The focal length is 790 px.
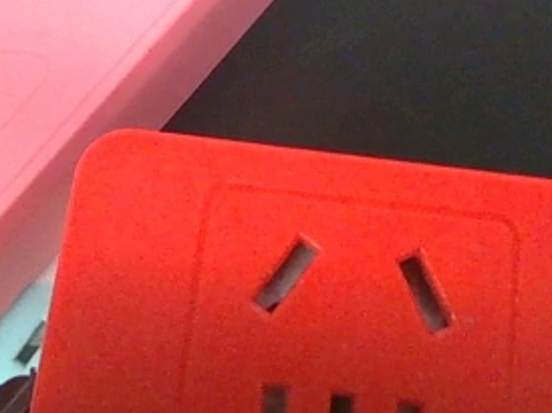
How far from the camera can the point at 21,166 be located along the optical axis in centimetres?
10.5

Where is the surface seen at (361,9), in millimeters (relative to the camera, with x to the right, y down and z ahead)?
(19, -44, 172)

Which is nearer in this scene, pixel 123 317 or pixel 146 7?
pixel 123 317

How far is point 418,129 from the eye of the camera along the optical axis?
167 mm

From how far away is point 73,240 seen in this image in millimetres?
83

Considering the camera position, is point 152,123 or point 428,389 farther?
point 152,123

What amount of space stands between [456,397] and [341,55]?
104 millimetres

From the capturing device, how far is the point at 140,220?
0.083 m

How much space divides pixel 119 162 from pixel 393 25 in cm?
10.3

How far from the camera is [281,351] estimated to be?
8.1 centimetres

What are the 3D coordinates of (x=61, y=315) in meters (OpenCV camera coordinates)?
(-0.022, 0.011, 0.082)

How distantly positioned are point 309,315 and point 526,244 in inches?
0.94

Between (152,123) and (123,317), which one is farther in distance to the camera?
(152,123)

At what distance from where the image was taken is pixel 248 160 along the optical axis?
84 millimetres

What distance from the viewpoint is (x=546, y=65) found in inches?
6.62

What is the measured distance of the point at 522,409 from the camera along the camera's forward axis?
80 mm

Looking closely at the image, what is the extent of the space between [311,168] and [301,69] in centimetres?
9.0

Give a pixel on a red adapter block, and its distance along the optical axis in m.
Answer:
(335, 295), 0.081 m
